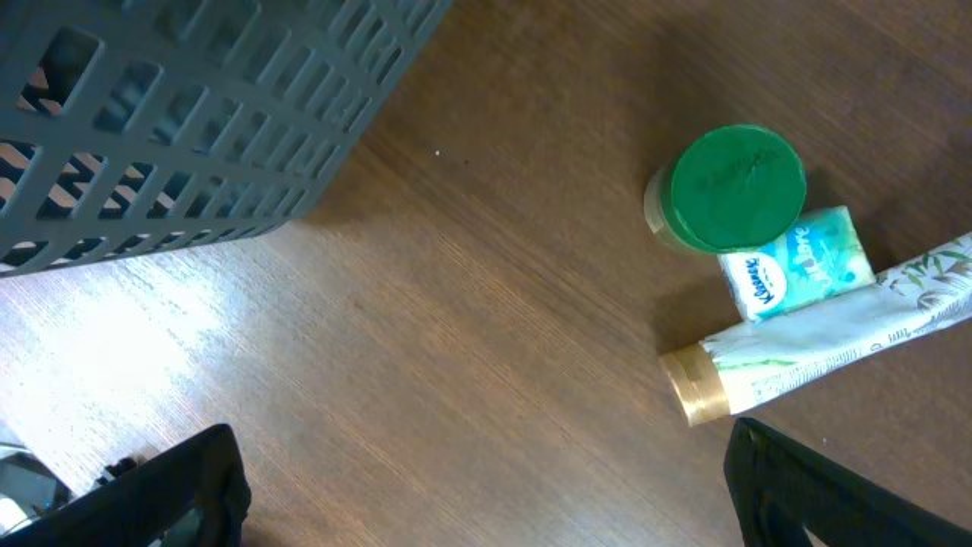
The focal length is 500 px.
What's the left-right and up-down distance between where the gripper is pointing and the grey basket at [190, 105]? Give it in m. Answer in JSON. Use signs: + is right and up.
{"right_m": -0.111, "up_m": 0.048}
Fingertips to the teal pouch, what's the distance? Give it in m. Answer in JSON.
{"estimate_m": 0.283}
Compared with the jaws, is the green-lidded jar on the left or the right? Answer in JSON.
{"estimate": "right"}
How far ahead, along the approach direction, is the grey basket from the gripper fingers? Give it in m. Answer in JSON.
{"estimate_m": 0.121}
Ignoring left-right and up-down, how far ahead of the fingers along the approach axis is the green-lidded jar? Give it in m. Answer in JSON.
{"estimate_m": 0.173}
